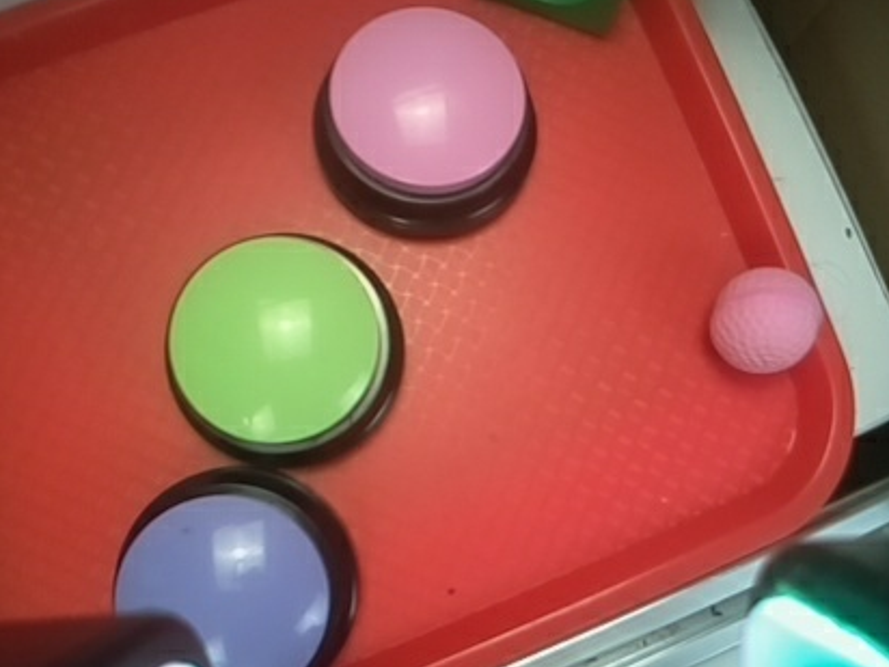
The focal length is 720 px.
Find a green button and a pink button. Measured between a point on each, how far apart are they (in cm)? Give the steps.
Green button: at (279, 342), depth ~ 24.1 cm
Pink button: at (428, 89), depth ~ 25.3 cm
Offset in the image plane ~ 10.4 cm
Depth offset = 25.3 - 24.1 = 1.2 cm
Straight-line distance = sqrt(offset in the image plane**2 + depth offset**2) = sqrt(10.4**2 + 1.2**2) = 10.5 cm
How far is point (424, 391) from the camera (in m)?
0.28
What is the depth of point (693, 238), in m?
0.30
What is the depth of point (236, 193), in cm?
27.7
